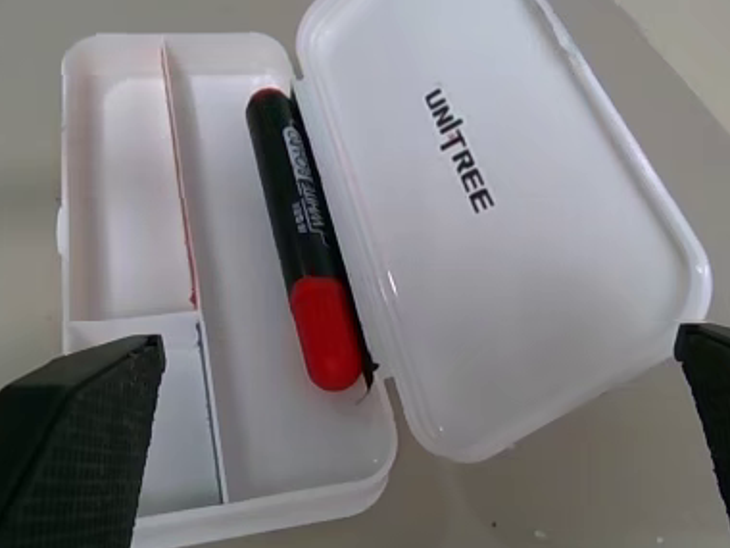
Input: Find the depth of the point at <212, 231>. Measure in mm.
Output: 269 millimetres
Input: The point at <352, 481> further away than the point at <698, 318>?
Output: yes
Input: Please verify whether the lens is less than 170 millimetres from the point at <396, 27>.
Output: no
